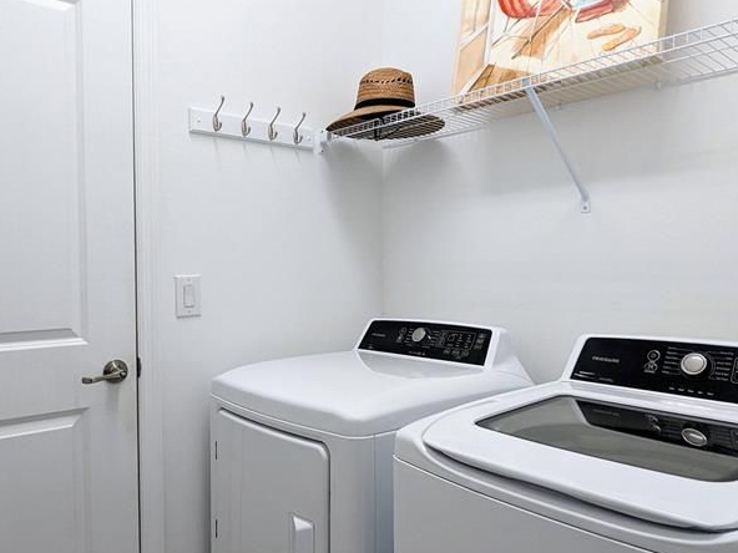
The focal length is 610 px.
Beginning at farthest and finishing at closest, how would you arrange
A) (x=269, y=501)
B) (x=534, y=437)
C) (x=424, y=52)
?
(x=424, y=52) → (x=269, y=501) → (x=534, y=437)

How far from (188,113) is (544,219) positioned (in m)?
1.10

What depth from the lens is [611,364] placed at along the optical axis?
143 centimetres

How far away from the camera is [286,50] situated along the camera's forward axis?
2.05m

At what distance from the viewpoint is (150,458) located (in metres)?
1.73

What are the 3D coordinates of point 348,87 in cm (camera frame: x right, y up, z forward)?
(-8, 69, 224)

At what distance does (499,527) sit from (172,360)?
3.80ft

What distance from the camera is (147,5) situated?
5.65 ft

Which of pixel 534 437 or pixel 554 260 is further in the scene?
pixel 554 260

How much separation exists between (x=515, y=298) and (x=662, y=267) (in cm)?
45

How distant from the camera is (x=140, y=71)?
5.61 ft

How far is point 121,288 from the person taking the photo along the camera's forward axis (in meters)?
1.69

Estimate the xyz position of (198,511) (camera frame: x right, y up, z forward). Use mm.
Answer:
(-522, -719, 1845)

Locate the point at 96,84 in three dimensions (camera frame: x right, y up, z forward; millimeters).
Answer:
(-745, 525, 1642)

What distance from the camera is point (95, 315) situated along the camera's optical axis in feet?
5.40

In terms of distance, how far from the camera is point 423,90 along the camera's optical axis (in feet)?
7.14

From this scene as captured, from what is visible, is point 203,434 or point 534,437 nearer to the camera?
point 534,437

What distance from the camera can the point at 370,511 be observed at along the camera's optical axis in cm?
125

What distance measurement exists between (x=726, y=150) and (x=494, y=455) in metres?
0.99

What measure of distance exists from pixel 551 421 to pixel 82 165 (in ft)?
4.40

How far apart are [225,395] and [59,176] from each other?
730mm

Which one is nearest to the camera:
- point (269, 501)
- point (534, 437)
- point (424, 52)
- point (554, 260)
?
point (534, 437)

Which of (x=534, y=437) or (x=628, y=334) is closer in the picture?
(x=534, y=437)
